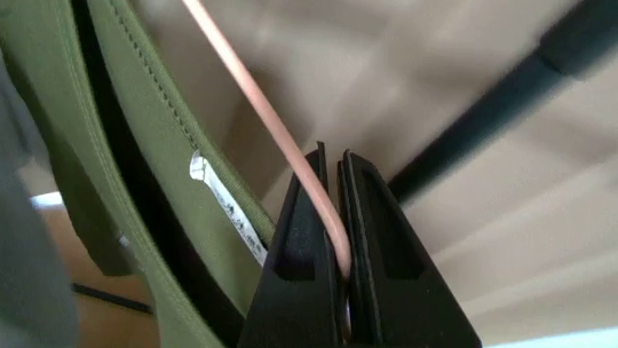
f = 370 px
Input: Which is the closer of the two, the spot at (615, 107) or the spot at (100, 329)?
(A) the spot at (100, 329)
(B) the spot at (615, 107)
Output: (B) the spot at (615, 107)
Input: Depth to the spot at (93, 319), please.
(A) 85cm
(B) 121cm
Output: (A) 85cm
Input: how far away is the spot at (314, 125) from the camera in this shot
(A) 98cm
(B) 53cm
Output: (B) 53cm
